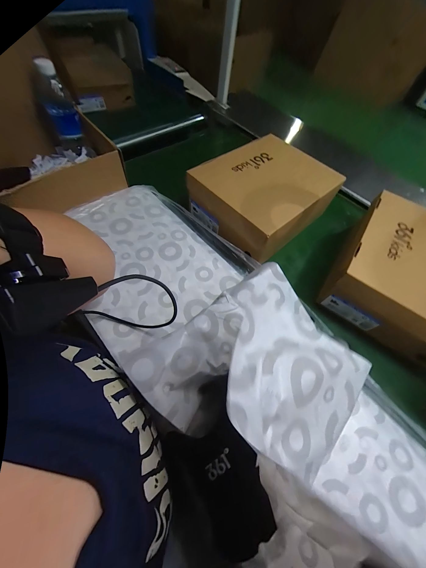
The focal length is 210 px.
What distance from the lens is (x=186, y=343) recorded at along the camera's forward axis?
25.3 cm

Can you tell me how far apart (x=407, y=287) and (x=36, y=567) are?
546 millimetres

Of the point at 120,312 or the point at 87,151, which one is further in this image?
the point at 87,151

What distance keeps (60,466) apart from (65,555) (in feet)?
0.15

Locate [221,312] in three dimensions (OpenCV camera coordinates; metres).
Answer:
(0.012, 0.039, 0.291)

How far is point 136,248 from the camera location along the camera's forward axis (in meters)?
0.43

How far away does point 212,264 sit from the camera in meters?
0.43

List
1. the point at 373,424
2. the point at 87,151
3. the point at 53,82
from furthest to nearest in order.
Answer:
the point at 87,151 > the point at 53,82 > the point at 373,424

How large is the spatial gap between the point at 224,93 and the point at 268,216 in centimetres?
62.5

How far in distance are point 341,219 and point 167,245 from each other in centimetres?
51.3

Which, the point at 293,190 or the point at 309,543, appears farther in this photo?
the point at 293,190

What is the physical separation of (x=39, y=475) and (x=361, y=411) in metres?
0.40

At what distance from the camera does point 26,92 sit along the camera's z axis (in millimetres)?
377

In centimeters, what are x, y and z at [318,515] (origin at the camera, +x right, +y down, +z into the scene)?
(6.8, 14.9, 13.5)

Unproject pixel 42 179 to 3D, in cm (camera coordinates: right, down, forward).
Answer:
(-29.0, -17.7, 35.8)

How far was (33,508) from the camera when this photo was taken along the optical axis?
0.434ft

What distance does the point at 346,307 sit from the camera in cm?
43.3

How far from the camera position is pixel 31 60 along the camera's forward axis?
0.33 m

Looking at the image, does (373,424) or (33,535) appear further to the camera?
(373,424)

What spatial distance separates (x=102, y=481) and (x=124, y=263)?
322mm

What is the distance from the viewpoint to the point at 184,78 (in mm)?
762

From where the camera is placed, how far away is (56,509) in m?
0.14

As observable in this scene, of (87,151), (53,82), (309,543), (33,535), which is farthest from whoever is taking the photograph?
(87,151)
